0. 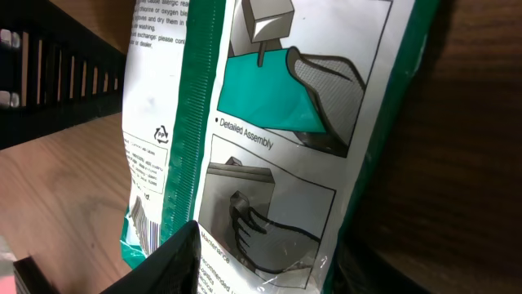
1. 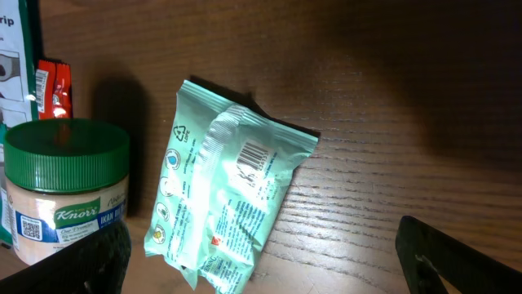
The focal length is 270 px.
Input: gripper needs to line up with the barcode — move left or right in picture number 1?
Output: Left
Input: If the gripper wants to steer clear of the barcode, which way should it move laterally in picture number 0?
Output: Right
